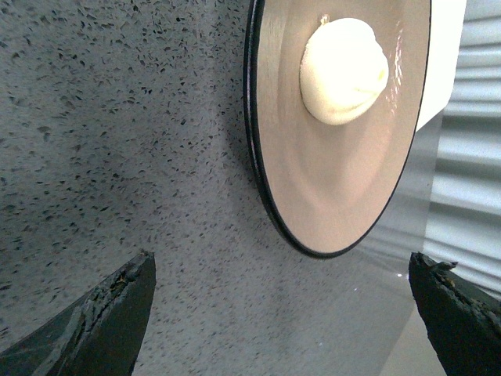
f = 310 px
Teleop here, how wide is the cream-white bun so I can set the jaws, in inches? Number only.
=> 1.9
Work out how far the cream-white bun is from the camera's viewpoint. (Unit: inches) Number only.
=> 6.3
